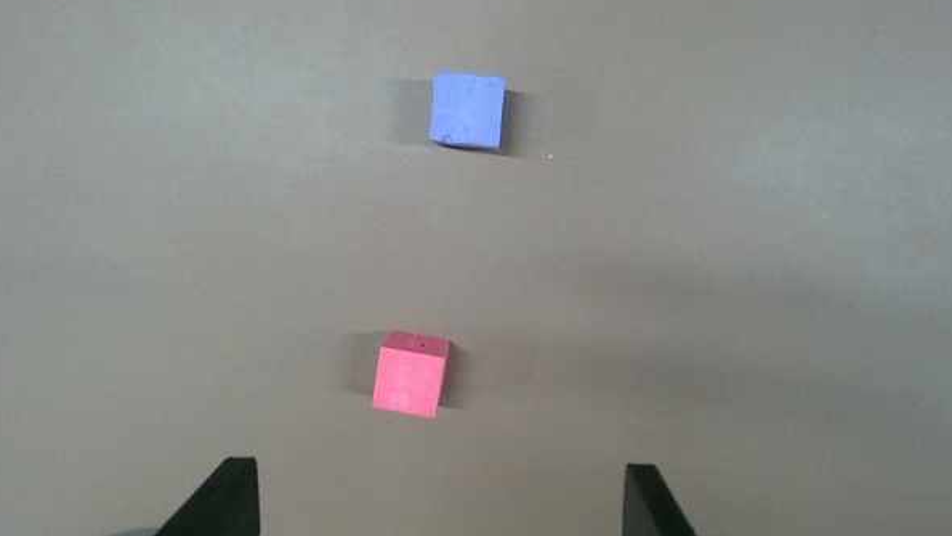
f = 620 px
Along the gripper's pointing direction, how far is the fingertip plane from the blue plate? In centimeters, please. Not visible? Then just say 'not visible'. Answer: not visible
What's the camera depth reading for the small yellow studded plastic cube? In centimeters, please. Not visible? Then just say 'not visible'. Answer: not visible
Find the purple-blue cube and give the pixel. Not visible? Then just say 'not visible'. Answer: (468, 111)
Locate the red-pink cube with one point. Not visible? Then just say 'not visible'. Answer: (409, 376)
